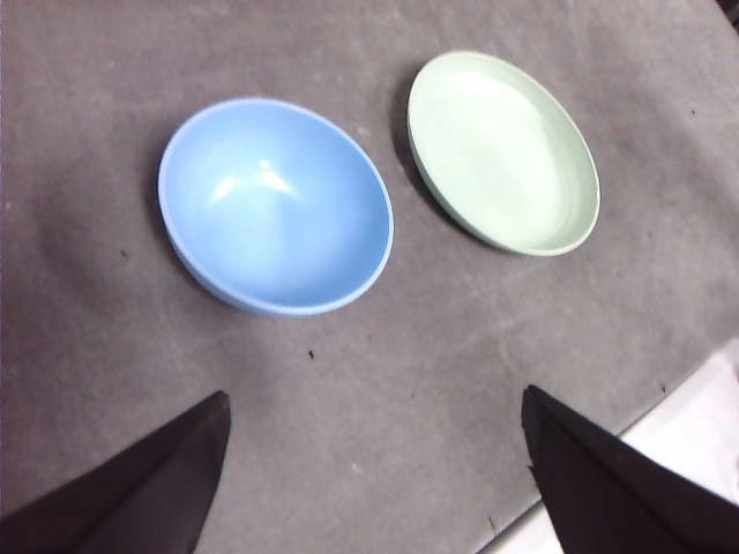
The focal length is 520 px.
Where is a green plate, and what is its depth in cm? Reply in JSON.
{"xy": [502, 149], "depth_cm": 48.6}
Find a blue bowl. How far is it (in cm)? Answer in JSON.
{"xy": [275, 203], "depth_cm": 34.9}
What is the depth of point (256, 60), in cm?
40.3
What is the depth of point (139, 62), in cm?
35.7
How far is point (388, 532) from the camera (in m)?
0.311
